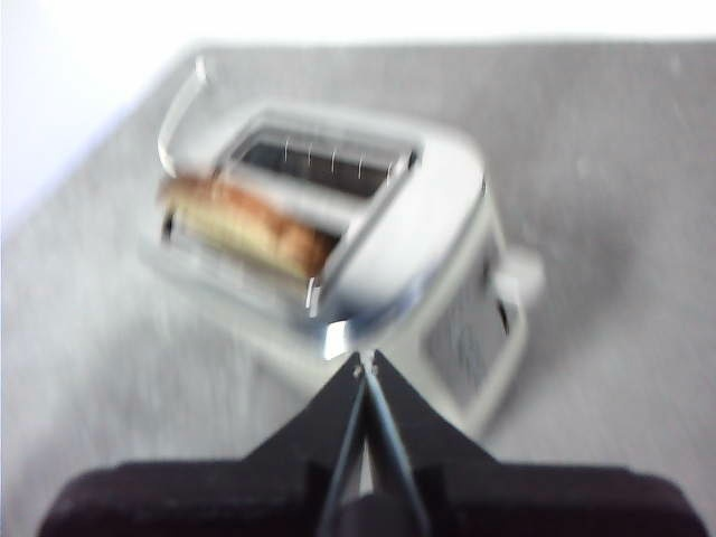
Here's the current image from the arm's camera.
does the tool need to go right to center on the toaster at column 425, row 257 Yes
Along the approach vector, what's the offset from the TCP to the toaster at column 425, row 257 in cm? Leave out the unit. 13.3
